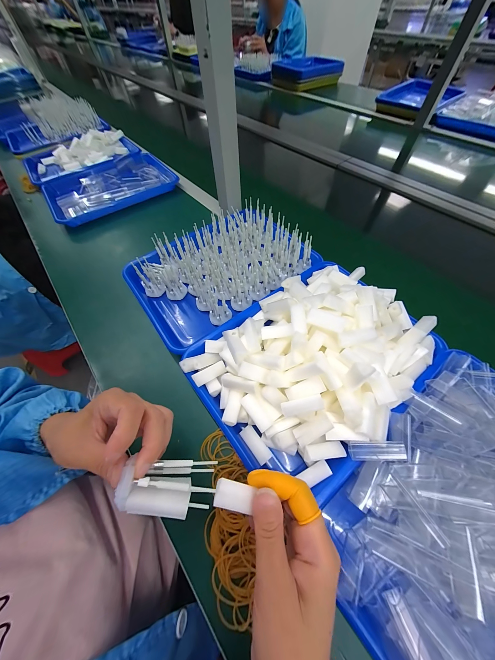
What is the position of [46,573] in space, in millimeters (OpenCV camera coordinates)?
(-163, 197, 175)

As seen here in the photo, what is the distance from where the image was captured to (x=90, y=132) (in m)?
0.785

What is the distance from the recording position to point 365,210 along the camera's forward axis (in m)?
1.260

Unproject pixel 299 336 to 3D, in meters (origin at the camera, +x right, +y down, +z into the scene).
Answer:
(0.060, 0.007, 0.246)

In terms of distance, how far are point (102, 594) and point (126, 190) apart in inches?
31.49

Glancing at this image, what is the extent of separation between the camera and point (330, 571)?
0.477 ft

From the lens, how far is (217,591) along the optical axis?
0.716ft

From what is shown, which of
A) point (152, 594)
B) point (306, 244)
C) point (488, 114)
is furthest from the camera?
point (488, 114)

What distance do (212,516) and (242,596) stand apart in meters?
0.070

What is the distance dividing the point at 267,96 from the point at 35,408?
2.007 metres

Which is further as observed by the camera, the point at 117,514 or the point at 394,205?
the point at 394,205

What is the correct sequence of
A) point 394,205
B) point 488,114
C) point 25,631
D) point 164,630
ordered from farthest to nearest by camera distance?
point 394,205 → point 488,114 → point 164,630 → point 25,631

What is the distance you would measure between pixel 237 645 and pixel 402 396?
30.0cm

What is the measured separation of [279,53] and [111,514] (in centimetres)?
243.0

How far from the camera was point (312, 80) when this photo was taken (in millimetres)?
1170

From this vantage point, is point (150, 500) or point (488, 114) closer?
point (150, 500)

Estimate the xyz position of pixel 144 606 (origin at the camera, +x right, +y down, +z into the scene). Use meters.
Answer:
(-0.118, 0.315, 0.246)

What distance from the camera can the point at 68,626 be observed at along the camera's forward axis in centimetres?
16.4

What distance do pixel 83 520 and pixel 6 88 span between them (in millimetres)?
2001

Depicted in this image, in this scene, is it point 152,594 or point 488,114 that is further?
point 488,114

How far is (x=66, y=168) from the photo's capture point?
68.5 cm

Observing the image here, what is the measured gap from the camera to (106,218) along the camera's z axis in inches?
23.11

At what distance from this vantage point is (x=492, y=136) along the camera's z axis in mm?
793
